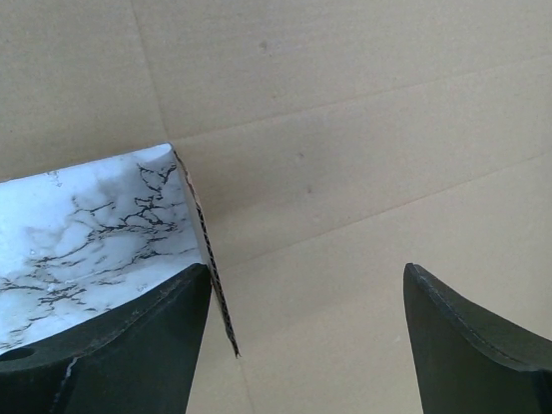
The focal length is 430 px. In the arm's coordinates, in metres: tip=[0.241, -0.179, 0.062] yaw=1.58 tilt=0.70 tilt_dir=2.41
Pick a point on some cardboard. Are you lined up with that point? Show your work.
Cardboard: at (373, 103)
Where the gripper would land if lowered straight down: (253, 225)
Offset right in the image ≈ 0.059 m
Offset up in the image ≈ 0.048 m
Image right, in the arm's axes = (cos(yaw), sin(yaw)) = (cos(1.58), sin(1.58)) = (-0.009, 1.000)
Image up, in the arm's axes = (-sin(yaw), cos(yaw)) = (-1.000, -0.009)
Move = offset right · image right + offset up · image up = 0.059 · (-0.009, 1.000) + 0.048 · (-1.000, -0.009) = (-0.049, 0.059) m
Target = tip + move = (0.241, -0.179) + (-0.049, 0.059) = (0.192, -0.120) m
Distance to move = √((-0.049)² + 0.059²) = 0.077 m
Lined up (within 0.02 m)? 0.077 ≥ 0.02, so no
